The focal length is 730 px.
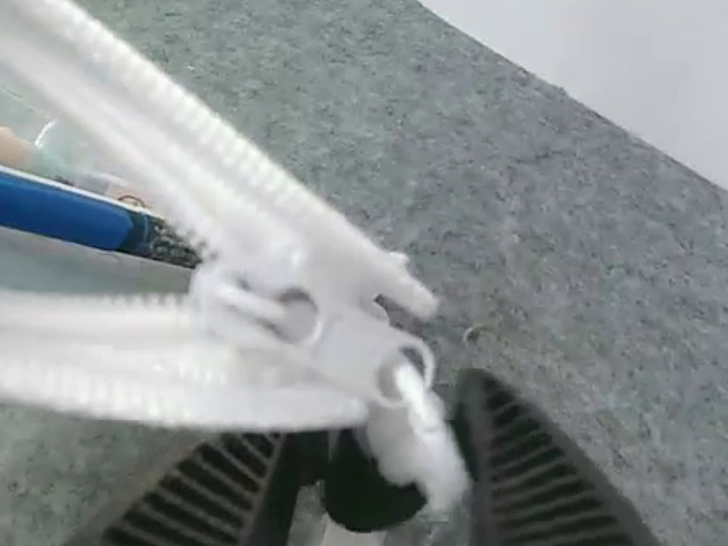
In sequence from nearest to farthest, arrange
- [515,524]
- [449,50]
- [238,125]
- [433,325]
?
1. [515,524]
2. [433,325]
3. [238,125]
4. [449,50]

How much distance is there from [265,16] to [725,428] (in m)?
0.283

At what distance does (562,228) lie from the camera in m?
0.316

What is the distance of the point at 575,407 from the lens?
0.851ft

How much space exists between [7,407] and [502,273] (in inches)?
7.13

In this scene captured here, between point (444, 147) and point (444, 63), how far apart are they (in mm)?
67

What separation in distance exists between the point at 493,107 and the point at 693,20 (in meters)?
0.099

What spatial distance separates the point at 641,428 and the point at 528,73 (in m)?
0.208

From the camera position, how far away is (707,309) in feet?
0.992

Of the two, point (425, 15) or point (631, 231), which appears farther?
point (425, 15)

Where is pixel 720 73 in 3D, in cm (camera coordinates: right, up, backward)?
(16.7, 9.3, -33.2)

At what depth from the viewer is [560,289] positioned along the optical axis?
0.293 m

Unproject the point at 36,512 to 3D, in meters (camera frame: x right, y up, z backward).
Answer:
(-0.089, -0.065, -0.206)

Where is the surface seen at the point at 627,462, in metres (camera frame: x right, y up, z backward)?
(0.090, -0.065, -0.250)

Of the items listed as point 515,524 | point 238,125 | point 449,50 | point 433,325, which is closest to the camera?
point 515,524

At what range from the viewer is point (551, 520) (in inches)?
3.60

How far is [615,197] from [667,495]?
0.468 feet

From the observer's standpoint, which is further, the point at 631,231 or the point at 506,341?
the point at 631,231

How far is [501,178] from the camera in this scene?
0.330 m

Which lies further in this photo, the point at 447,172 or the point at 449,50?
the point at 449,50

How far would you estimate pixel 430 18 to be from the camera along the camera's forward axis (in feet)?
1.322

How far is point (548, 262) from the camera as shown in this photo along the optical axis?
0.302 metres

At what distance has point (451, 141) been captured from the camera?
339mm
